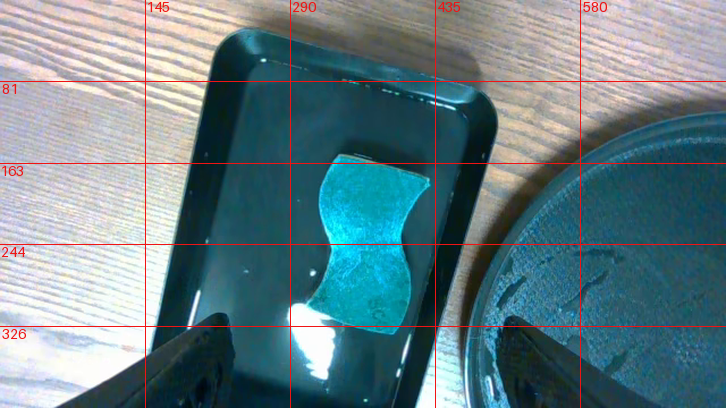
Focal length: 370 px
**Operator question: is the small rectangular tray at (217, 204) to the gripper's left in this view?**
Yes.

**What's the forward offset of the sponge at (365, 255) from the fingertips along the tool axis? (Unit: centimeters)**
Estimated 14.5 cm.

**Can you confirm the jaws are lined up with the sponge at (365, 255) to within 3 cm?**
No.

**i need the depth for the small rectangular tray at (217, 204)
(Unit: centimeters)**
Looks like 28.0 cm.

